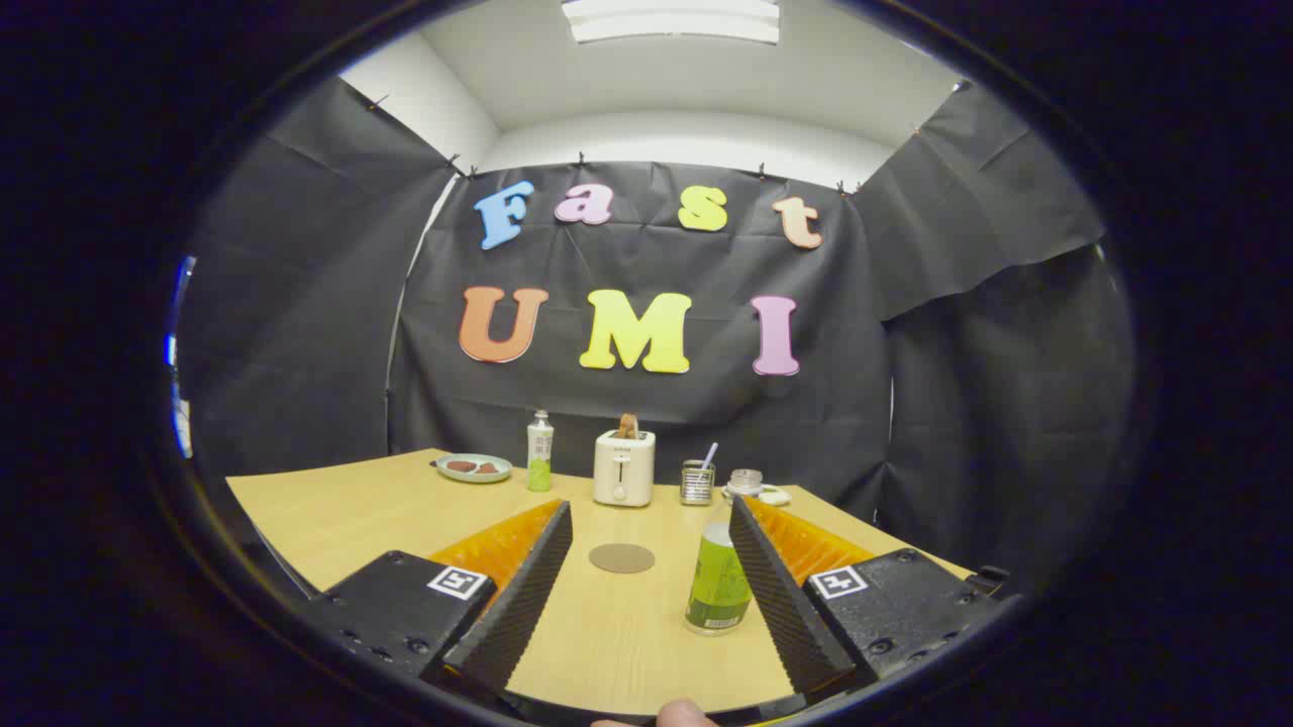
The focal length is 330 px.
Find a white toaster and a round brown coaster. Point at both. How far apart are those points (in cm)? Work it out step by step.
White toaster: at (624, 470), depth ≈ 61.0 cm
Round brown coaster: at (621, 558), depth ≈ 37.8 cm
Difference in the image plane ≈ 7.7 cm
Depth difference = 61.0 - 37.8 = 23.2 cm
Total distance = sqrt(difference in the image plane^2 + depth difference^2) = sqrt(7.7^2 + 23.2^2) = 24.4 cm
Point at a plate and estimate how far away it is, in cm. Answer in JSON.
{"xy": [472, 466], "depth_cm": 68.3}
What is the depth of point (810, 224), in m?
1.064
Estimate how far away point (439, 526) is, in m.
0.359
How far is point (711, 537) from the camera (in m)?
0.210
